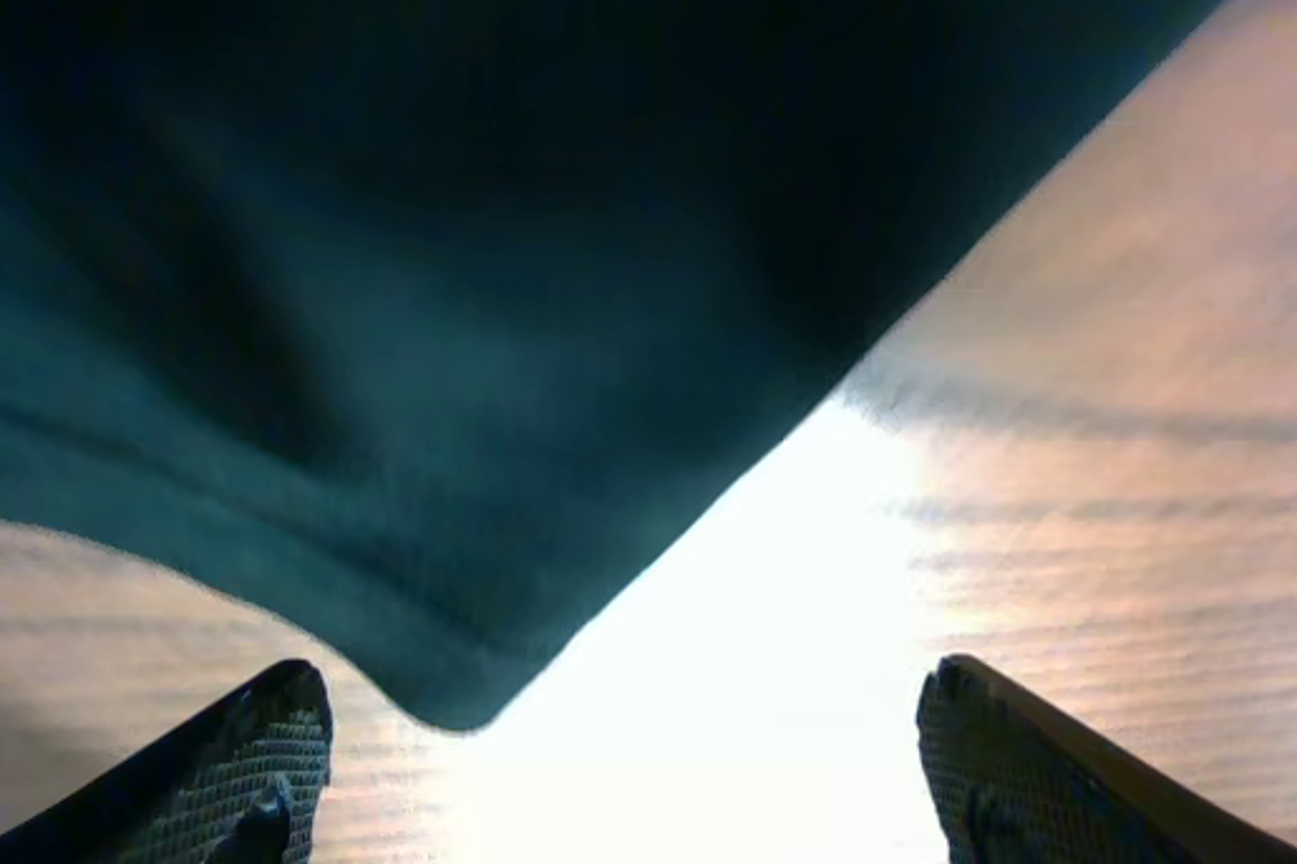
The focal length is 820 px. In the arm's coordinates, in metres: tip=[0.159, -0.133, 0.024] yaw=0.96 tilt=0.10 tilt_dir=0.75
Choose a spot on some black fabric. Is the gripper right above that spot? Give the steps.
Black fabric: at (356, 263)
Where the gripper would land: (601, 522)
Error right in the picture ~ -0.031 m
Error up in the picture ~ 0.041 m
Picture right, in the arm's axes = (cos(yaw), sin(yaw)) = (cos(0.96), sin(0.96)) = (0.574, 0.819)
Picture up, in the arm's axes = (-sin(yaw), cos(yaw)) = (-0.819, 0.574)
Move = error right * picture right + error up * picture up = -0.031 * (0.574, 0.819) + 0.041 * (-0.819, 0.574) = (-0.051, -0.002) m
Target = tip + move = (0.159, -0.133) + (-0.051, -0.002) = (0.108, -0.135) m
Length of the move = sqrt((-0.051)**2 + (-0.002)**2) = 0.051 m
Lined up (within 0.02 m)? 0.051 >= 0.02, so no
